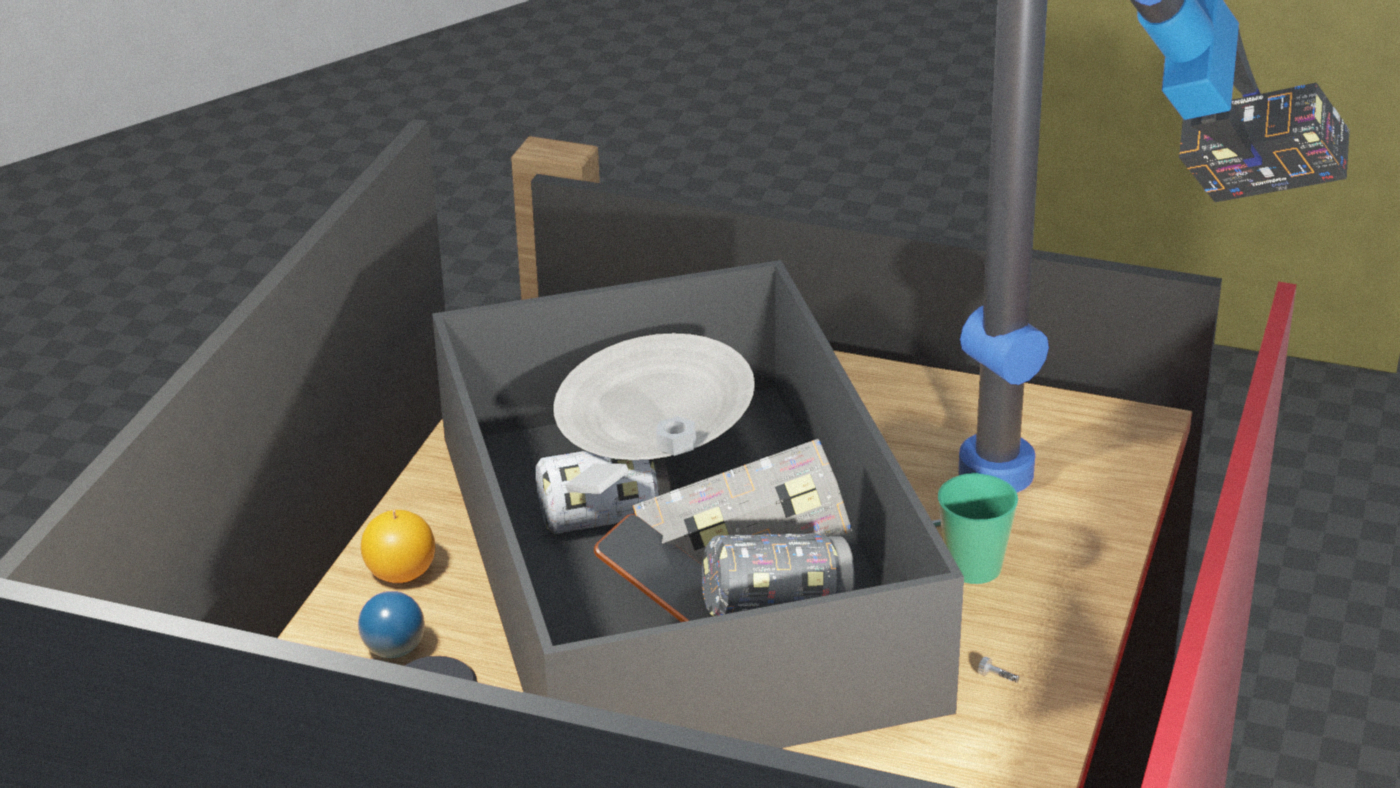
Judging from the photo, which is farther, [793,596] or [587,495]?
[587,495]

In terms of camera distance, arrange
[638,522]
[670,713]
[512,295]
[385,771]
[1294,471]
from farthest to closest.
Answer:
[512,295], [1294,471], [638,522], [670,713], [385,771]

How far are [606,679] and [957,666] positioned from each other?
0.349m

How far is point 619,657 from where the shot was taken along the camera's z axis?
2175 millimetres

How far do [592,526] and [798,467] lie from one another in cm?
27.3

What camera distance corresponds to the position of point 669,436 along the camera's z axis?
8.185ft

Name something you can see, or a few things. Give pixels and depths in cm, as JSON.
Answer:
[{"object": "tile", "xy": [596, 478], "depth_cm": 248.8}, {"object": "box", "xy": [753, 502], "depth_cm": 238.0}]

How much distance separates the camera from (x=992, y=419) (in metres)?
2.581

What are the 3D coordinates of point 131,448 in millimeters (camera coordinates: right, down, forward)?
(-557, 53, 2344)

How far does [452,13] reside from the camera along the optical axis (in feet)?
17.698

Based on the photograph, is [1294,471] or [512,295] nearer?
[1294,471]

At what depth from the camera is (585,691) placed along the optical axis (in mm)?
2187

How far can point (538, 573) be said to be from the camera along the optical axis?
2.516 m

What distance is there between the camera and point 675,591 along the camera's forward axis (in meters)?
2.333

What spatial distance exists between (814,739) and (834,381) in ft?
1.382

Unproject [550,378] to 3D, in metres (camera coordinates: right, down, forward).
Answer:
(-0.169, -0.018, 2.708)

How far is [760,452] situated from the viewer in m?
2.690

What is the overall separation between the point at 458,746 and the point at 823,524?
740 millimetres
